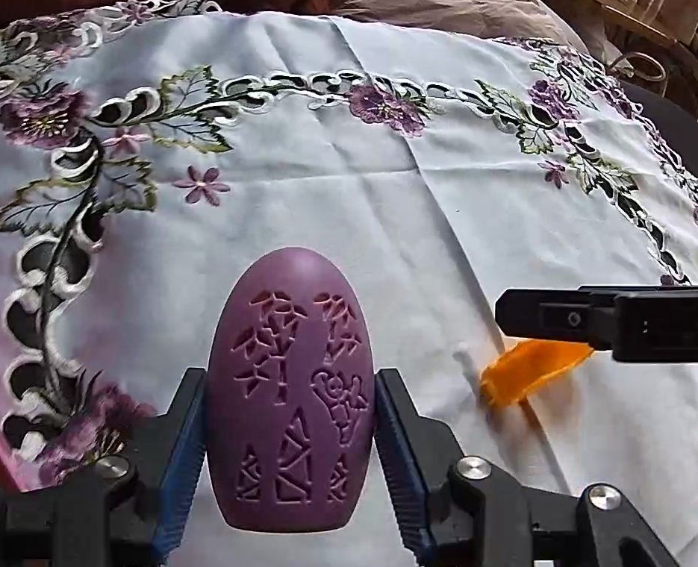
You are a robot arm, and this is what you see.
How far back from the lens is the spot at pixel (624, 100)? Roughly is fine.
19 in
What distance separates the spot at pixel (285, 340) from the camera? Roughly is fine.
4 in
Between the spot at pixel (196, 116) and the spot at pixel (513, 330), which is at greater depth?
the spot at pixel (196, 116)
If you stretched a string from the spot at pixel (557, 299) straight to the spot at pixel (196, 116), how long would it be? Roughly is fine.
9 in
Let me know the depth of the spot at pixel (328, 195). Roughly is fine.
10 in
Measured from the camera, is the spot at pixel (378, 389) farther than the spot at pixel (557, 299)?
no
